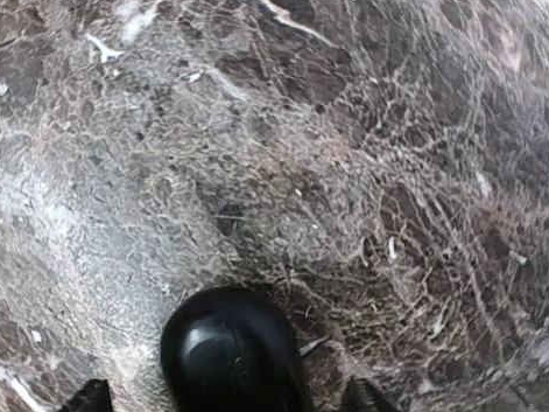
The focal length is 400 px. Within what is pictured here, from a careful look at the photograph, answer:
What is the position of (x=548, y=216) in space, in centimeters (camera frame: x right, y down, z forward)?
(10.2, 0.4, 12.6)

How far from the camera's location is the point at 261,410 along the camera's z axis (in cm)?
9.8

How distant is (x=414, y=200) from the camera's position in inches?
4.91

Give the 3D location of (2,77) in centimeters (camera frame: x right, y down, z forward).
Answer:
(-10.5, -5.1, 12.5)

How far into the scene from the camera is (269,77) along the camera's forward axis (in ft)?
0.415

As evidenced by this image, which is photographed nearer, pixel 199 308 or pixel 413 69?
pixel 199 308

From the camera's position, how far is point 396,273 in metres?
0.123

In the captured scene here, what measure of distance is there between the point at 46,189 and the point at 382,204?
0.113 m

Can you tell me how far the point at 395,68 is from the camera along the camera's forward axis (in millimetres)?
128

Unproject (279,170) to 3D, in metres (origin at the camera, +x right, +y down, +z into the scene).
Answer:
(0.001, -0.011, 0.125)

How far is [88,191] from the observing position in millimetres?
123

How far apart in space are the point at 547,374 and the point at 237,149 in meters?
0.144

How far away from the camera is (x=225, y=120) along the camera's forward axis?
0.125 metres

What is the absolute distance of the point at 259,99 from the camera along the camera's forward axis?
126 millimetres

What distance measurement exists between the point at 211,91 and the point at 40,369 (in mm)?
116

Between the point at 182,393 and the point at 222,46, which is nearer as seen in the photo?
the point at 182,393

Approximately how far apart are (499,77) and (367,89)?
2.13 inches

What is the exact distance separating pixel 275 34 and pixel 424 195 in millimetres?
73

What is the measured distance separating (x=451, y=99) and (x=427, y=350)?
85mm

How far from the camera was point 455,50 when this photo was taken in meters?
0.129

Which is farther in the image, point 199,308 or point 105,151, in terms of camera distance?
point 105,151
